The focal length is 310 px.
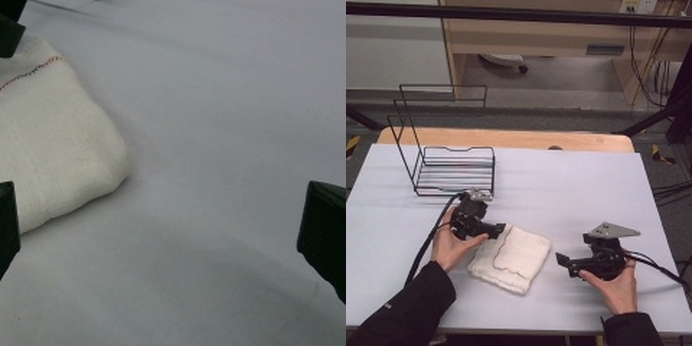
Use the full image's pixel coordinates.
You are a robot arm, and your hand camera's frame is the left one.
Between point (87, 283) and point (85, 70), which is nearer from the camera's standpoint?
point (87, 283)

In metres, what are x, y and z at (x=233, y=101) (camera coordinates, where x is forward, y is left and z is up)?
(0.182, -0.033, 0.040)

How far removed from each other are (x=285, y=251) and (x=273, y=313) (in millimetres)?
25

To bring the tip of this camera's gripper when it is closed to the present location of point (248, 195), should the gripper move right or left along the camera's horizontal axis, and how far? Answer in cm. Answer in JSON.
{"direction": "right", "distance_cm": 4.0}

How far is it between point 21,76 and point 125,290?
174 mm

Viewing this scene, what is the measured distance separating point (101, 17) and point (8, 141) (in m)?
0.137

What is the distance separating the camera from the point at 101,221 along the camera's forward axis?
144 mm

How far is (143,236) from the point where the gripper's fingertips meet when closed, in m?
0.035

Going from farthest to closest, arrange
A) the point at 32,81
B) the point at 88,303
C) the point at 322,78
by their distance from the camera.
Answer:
the point at 32,81 > the point at 322,78 > the point at 88,303

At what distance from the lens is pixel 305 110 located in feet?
0.570

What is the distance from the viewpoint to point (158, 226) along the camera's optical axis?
0.141 meters

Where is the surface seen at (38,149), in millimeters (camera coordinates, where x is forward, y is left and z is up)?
(173, 78, 14)

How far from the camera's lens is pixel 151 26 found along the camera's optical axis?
23.5 cm

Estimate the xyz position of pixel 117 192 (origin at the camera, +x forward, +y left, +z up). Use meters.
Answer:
(0.153, 0.028, -0.010)

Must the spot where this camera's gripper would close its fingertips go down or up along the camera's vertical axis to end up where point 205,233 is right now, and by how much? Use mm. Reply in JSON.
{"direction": "down", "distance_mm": 19}

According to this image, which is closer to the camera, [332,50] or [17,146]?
[17,146]

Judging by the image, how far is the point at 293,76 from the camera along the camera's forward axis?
0.189 meters

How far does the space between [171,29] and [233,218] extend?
0.512 ft

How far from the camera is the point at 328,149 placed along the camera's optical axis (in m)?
0.158

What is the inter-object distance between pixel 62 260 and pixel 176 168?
70 mm

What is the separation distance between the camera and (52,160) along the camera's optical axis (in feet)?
0.547

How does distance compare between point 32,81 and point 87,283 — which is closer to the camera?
point 87,283

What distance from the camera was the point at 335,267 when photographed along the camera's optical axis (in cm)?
8.5

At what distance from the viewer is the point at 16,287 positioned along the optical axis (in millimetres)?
128

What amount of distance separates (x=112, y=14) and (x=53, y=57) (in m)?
0.064

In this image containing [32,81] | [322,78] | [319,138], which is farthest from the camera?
[32,81]

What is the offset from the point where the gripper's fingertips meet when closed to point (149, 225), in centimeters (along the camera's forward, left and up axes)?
(2.9, 0.4, -1.7)
